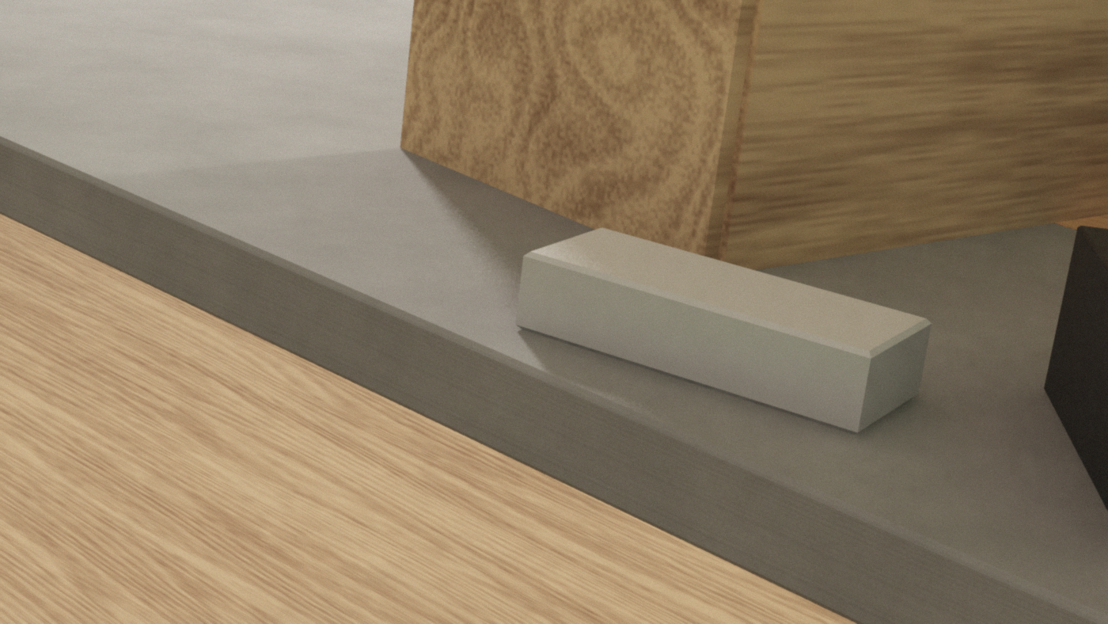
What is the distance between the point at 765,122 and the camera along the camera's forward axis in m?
0.646

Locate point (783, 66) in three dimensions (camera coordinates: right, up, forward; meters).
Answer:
(0.076, 0.081, 0.643)

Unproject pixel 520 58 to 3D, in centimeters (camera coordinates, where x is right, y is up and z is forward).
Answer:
(-1.2, 9.3, 71.1)

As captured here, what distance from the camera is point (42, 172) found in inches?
27.56

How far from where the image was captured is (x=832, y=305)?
55.5 centimetres

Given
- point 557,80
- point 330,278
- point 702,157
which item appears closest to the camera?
point 330,278

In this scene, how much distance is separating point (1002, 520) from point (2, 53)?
0.539 m

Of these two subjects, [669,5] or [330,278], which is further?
[669,5]

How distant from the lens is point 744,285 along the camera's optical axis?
56.3cm

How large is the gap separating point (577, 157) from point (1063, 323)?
0.652 ft

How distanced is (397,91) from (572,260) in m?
0.326

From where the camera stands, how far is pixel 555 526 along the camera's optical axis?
2387mm

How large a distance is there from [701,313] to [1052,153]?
27.8 cm

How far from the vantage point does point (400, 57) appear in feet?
3.108

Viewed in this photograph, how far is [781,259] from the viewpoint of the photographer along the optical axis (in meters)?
0.674

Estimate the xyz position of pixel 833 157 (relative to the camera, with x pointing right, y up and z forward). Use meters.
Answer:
(0.098, 0.054, 0.675)

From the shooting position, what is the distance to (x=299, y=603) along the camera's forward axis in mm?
2118

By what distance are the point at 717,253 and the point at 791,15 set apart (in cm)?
8.3

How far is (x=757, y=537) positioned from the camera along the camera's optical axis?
500 mm

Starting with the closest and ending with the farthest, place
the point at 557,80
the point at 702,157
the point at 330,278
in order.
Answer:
the point at 330,278 < the point at 702,157 < the point at 557,80

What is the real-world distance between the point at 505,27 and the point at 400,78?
192 mm

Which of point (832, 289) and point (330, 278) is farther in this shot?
point (832, 289)
